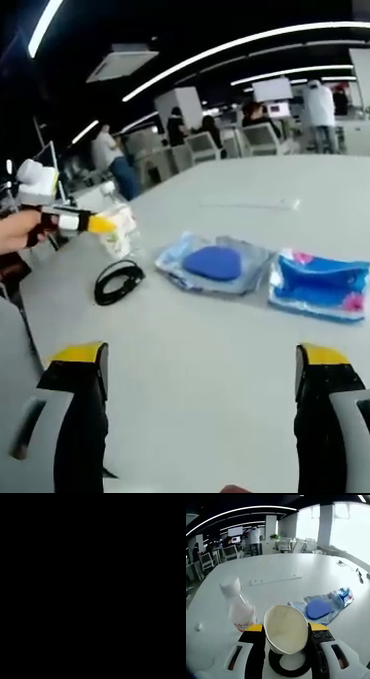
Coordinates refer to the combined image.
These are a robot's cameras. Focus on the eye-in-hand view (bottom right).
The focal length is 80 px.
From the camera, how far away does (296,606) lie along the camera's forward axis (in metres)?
0.27

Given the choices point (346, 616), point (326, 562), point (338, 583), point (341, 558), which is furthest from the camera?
point (341, 558)

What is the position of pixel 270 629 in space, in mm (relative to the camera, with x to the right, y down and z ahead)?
(-10, 58, 100)

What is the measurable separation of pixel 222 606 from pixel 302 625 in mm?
335

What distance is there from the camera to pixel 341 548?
1680 millimetres

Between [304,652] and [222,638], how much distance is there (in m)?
0.25

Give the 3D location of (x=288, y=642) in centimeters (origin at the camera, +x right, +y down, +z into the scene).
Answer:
(1.2, 7.1, 8.7)

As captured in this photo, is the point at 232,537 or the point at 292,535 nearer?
the point at 232,537

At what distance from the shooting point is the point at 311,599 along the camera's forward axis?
0.30 meters

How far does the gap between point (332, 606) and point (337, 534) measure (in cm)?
271.5

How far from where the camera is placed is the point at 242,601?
0.12 m

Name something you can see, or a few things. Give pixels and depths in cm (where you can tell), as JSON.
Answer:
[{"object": "coiled black cable", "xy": [285, 673]}, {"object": "cup", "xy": [285, 629], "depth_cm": 10.2}, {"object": "water bottle", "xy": [238, 606]}, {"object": "blue disc", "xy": [320, 608], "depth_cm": 26.2}, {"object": "desk", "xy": [280, 567], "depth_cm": 57.4}]

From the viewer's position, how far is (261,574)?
1.633 ft

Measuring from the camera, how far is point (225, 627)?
20.7cm

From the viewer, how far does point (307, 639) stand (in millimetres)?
78

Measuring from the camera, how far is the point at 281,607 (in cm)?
12.2

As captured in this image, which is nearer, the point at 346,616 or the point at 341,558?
the point at 346,616

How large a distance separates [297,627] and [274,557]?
788 mm
